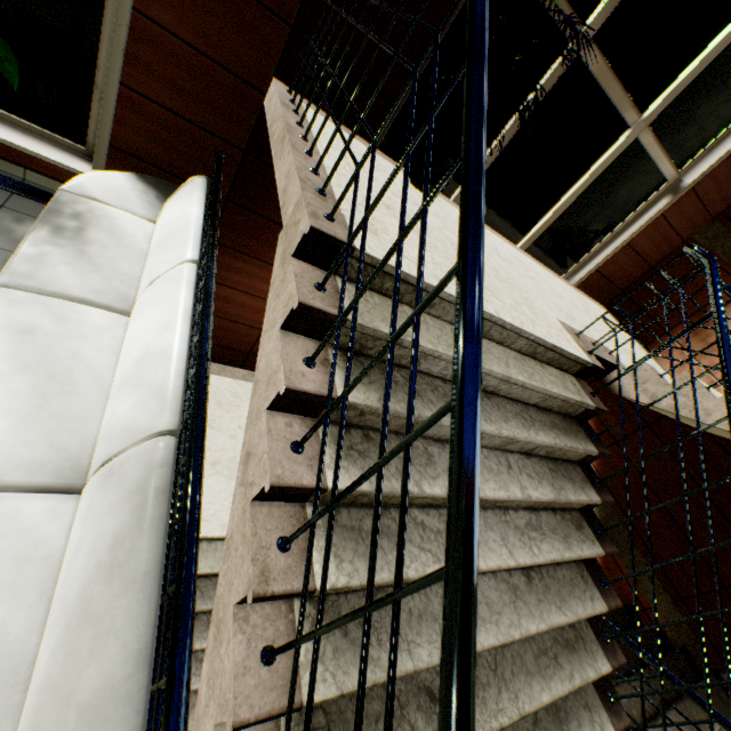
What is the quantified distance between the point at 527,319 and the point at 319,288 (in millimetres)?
1685

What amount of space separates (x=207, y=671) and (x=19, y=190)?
3.81 meters

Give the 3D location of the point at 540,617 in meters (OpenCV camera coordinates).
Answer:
(0.98, 1.40, 2.04)

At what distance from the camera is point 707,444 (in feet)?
15.8

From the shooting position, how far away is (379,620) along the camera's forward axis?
151 centimetres

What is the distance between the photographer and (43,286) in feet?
6.35

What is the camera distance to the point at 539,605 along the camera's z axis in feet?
6.85

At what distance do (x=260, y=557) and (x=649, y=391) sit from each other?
3.48m

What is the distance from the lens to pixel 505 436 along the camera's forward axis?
2074 millimetres

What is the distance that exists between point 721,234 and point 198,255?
6866 millimetres

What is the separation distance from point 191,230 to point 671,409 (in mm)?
3870

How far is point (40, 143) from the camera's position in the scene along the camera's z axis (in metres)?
3.05

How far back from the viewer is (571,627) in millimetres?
2373

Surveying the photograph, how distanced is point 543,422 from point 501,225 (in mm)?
3289

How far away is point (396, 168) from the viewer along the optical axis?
125 cm

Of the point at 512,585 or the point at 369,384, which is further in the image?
the point at 512,585

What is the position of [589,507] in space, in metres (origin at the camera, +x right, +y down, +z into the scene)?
(1.71, 1.08, 2.78)

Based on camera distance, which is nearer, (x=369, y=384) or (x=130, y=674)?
(x=130, y=674)

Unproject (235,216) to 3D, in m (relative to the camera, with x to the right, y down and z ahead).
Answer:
(-1.34, -1.55, 3.79)

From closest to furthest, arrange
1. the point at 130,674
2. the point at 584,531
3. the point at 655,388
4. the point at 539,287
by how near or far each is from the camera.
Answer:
the point at 130,674, the point at 584,531, the point at 655,388, the point at 539,287

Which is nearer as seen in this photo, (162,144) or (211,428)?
(162,144)

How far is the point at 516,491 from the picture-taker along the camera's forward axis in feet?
6.77

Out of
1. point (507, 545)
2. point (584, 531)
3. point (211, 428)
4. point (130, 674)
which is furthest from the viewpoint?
point (211, 428)
